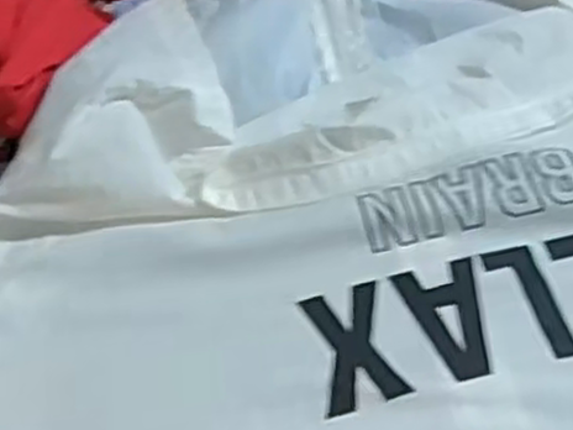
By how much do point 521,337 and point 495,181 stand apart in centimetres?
11.1

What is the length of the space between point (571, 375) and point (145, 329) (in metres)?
0.245

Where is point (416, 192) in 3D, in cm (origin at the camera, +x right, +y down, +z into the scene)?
(8.2, -1.4, 59.2)

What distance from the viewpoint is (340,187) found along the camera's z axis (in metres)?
0.605

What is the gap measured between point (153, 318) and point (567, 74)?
33.4 centimetres

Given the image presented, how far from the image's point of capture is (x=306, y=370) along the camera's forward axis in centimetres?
52.9

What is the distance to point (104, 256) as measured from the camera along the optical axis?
608 millimetres

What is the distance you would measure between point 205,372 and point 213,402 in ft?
0.069

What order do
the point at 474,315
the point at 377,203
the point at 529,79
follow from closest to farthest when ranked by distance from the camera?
the point at 474,315, the point at 377,203, the point at 529,79

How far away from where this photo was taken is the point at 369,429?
494 mm

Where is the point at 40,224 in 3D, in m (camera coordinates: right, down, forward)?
(-0.154, 0.005, 0.615)

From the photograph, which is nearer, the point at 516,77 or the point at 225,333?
the point at 225,333

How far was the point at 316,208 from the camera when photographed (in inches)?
23.72

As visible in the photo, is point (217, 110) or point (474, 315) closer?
point (474, 315)

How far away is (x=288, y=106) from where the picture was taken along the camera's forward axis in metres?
0.669

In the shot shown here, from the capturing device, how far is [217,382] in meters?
0.532

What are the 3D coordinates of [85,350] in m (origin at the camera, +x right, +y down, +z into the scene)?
(-0.114, 0.077, 0.559)

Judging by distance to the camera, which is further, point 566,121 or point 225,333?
point 566,121

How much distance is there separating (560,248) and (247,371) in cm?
20.2

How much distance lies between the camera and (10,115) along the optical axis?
0.644m

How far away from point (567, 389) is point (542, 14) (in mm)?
320

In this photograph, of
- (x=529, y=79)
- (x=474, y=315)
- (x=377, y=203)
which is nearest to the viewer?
(x=474, y=315)

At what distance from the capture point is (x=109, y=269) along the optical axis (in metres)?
0.601
